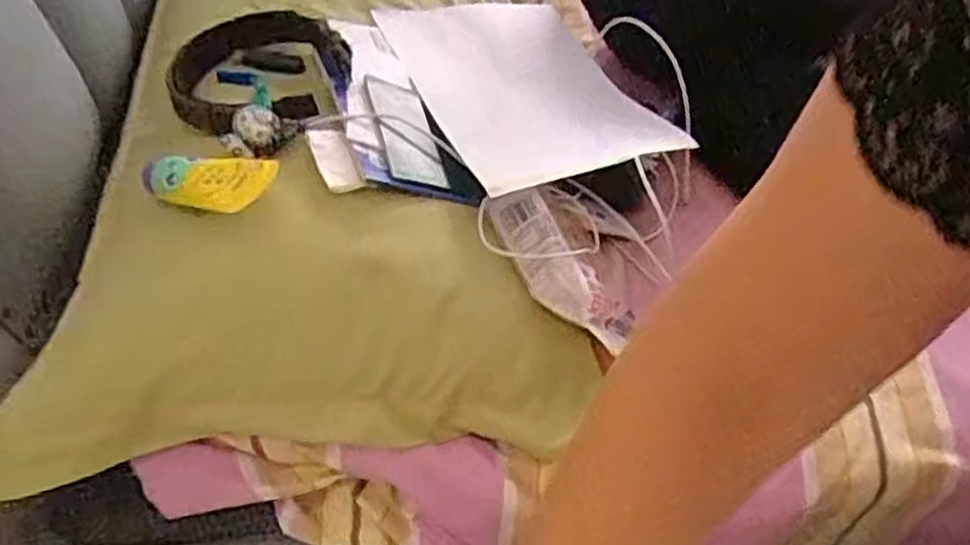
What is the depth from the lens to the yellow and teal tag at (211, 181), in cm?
56.7
